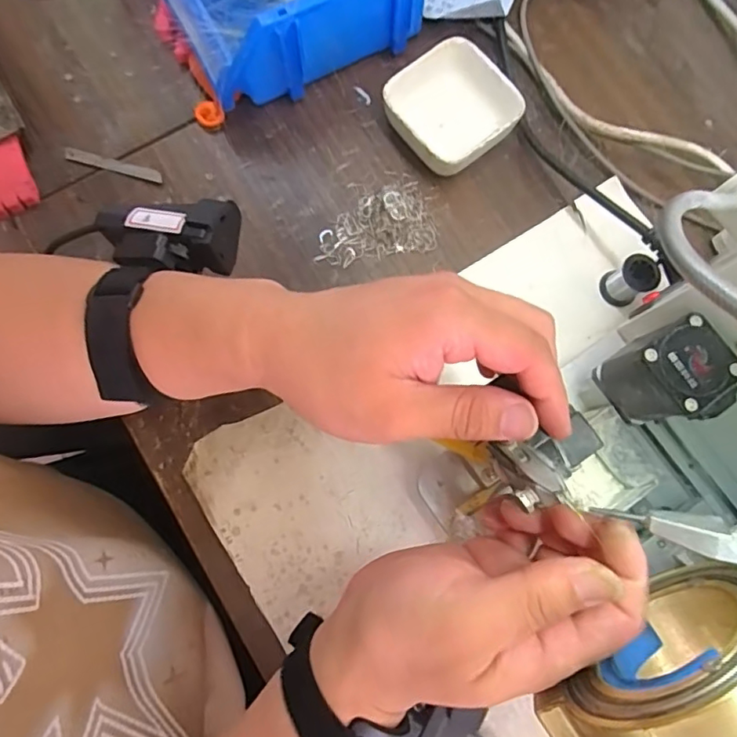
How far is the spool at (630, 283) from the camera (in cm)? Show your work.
Edge pixels: (602, 297), (658, 263)
Real size: about 4.6 cm
Apparent size = sqrt((658 - 602)^2 + (297 - 263)^2) = 66 px
Focal length: about 550 px
Distance = focal length * real size / apparent size = 550 * 4.6 / 66 = 38.3 cm
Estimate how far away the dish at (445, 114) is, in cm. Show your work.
Edge pixels: (404, 142), (498, 67)
Real size: about 9.0 cm
Apparent size = sqrt((498 - 404)^2 + (142 - 67)^2) = 120 px
Distance = focal length * real size / apparent size = 550 * 9.0 / 120 = 41.2 cm
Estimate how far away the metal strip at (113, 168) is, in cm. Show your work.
Edge pixels: (64, 152), (162, 178)
Real size: about 7.7 cm
Apparent size = sqrt((162 - 64)^2 + (178 - 152)^2) = 101 px
Distance = focal length * real size / apparent size = 550 * 7.7 / 101 = 41.9 cm
